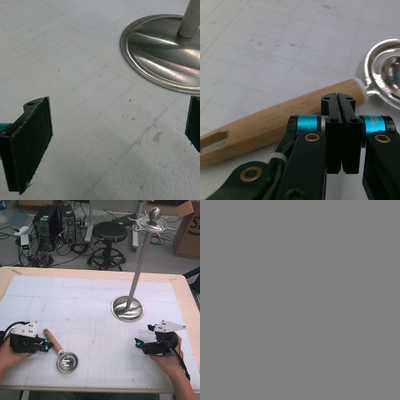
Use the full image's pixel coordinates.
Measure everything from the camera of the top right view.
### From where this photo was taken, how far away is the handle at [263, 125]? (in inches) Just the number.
4.5

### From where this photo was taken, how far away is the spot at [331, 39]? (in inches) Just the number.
6.9

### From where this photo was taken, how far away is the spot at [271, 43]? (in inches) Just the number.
6.8

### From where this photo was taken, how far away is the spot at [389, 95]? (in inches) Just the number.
5.2

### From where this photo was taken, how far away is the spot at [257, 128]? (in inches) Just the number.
4.4

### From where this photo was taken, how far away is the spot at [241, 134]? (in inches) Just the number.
4.4

